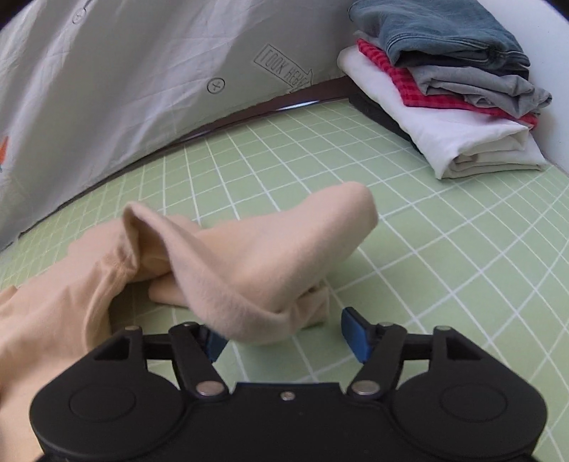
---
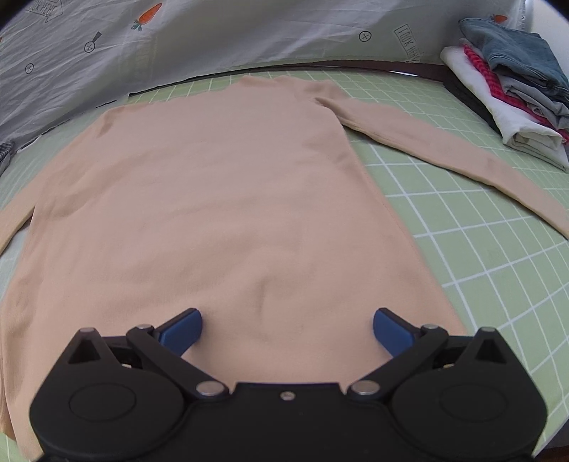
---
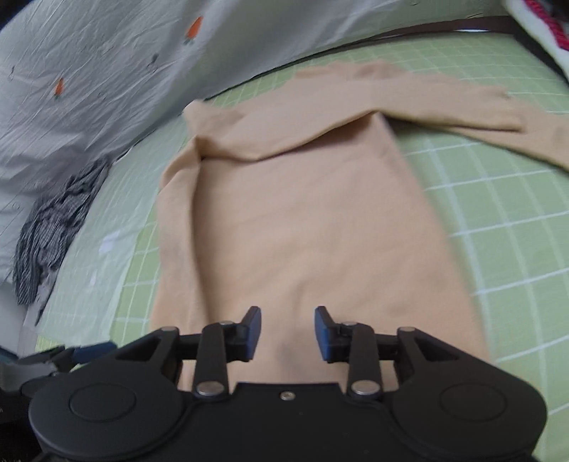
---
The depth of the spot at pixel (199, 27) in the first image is 277 millimeters.
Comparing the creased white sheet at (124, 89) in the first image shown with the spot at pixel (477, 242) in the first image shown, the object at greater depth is the creased white sheet at (124, 89) in the first image shown.
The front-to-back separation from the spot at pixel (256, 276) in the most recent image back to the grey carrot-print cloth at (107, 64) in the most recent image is 208 millimeters.
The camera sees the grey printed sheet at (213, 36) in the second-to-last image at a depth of 377 millimeters.
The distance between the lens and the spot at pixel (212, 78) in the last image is 485 millimeters.
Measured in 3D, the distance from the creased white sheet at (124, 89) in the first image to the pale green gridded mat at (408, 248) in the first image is 451 millimeters.
